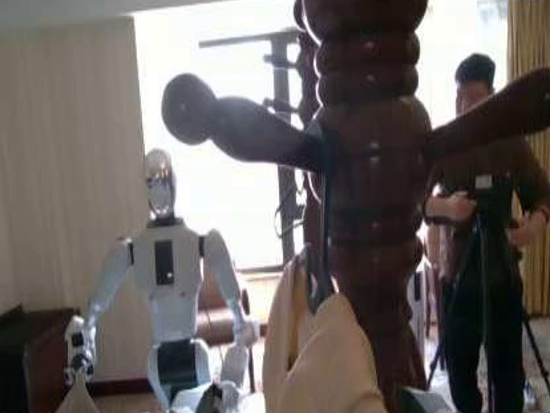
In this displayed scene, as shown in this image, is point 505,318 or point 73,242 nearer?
point 505,318

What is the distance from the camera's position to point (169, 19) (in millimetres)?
3622

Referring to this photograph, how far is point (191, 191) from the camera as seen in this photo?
456.4 cm

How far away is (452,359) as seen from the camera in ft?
7.401

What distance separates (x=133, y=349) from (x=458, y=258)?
2629mm

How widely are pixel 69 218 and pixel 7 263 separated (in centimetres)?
55.1

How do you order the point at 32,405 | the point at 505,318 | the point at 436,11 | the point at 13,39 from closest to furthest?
1. the point at 505,318
2. the point at 32,405
3. the point at 13,39
4. the point at 436,11

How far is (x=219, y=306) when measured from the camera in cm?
383.6

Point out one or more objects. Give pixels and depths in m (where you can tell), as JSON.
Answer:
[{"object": "dark wooden coat stand", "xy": [375, 170], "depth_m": 0.294}, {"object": "cream fabric", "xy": [328, 369]}]

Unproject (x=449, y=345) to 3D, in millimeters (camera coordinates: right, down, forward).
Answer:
(934, 560, 2252)

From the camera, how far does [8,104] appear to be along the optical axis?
11.346 ft

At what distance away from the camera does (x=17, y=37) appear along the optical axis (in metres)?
3.451

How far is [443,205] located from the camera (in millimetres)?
1934

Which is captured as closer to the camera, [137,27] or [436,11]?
[137,27]

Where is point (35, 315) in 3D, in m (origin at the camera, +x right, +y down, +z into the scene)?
(-1.920, 0.657, 3.417)

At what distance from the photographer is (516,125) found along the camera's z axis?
271 mm

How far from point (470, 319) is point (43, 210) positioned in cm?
321.9

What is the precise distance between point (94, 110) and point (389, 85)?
11.808ft
